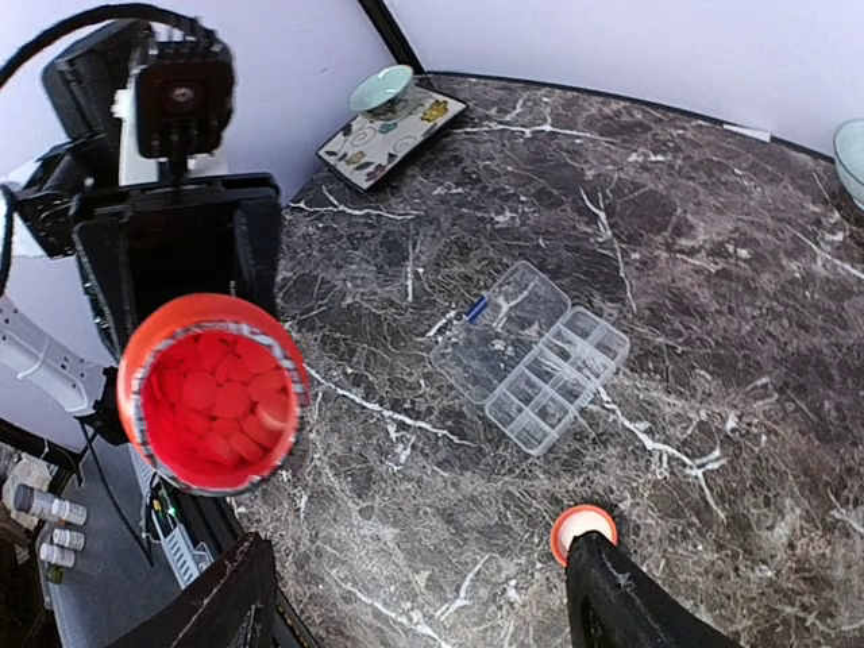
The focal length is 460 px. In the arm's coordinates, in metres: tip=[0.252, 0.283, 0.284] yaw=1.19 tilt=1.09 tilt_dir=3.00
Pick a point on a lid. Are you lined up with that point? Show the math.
Lid: at (520, 309)
Spot straight below the gripper: (575, 576)
Gap right in the image ≈ -0.020 m
Gap up in the image ≈ 0.248 m
Image right, in the arm's axes = (cos(yaw), sin(yaw)) = (cos(1.19), sin(1.19)) = (0.372, 0.928)
Image up, in the arm's axes = (-sin(yaw), cos(yaw)) = (-0.928, 0.372)
Move = gap right × image right + gap up × image up = -0.020 × (0.372, 0.928) + 0.248 × (-0.928, 0.372) = (-0.238, 0.074) m
Target = tip + move = (0.252, 0.283) + (-0.238, 0.074) = (0.014, 0.357) m
Distance to move = √((-0.238)² + 0.074²) = 0.249 m
Lined up (within 0.02 m)? 0.249 ≥ 0.02, so no
